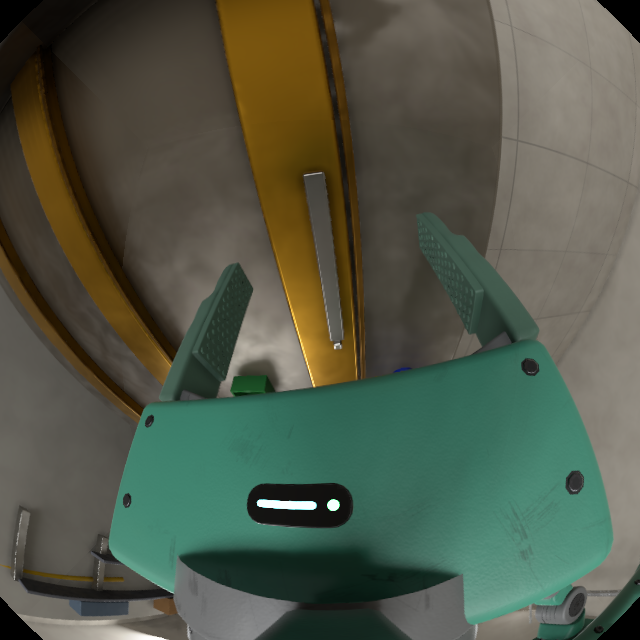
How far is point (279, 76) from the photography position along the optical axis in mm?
118

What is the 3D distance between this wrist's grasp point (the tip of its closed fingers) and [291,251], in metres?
0.09

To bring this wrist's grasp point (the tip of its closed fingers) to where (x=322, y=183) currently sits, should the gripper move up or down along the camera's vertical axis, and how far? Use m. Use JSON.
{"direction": "up", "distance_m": 0.062}

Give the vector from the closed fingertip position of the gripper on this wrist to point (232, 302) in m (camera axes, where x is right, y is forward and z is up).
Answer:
(-0.051, -0.012, -0.029)

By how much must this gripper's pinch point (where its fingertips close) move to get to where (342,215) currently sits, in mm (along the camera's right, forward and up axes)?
(14, 55, 47)

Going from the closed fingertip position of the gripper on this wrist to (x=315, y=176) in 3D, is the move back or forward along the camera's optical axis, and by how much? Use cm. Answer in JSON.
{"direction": "forward", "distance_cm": 2.4}

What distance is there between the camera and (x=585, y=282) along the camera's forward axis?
1.18 m

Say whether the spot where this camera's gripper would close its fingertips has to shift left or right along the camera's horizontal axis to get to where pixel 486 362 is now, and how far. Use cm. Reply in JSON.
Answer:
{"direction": "right", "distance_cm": 2.8}

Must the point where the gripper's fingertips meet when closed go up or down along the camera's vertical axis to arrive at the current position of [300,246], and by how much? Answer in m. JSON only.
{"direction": "up", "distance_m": 0.026}

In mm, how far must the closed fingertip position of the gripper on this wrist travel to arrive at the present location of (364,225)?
109

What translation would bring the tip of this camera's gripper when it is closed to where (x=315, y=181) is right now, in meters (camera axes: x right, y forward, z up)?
(-0.008, 0.026, 0.063)

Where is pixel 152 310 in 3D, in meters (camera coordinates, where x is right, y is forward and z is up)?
(-0.236, 0.305, 0.013)

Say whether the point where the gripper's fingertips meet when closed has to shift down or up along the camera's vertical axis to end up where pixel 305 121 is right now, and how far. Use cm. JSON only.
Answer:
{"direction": "up", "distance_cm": 10.3}

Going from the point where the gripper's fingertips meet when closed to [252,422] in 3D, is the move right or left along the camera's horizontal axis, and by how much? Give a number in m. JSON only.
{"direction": "left", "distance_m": 0.019}

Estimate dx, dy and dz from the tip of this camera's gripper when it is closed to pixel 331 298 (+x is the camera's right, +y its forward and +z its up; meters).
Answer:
(0.006, 0.102, -0.018)

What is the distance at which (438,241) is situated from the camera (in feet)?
0.32

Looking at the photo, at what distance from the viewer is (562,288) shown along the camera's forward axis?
1243 mm

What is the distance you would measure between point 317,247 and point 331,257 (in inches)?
0.60

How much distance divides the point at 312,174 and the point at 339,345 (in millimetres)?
181
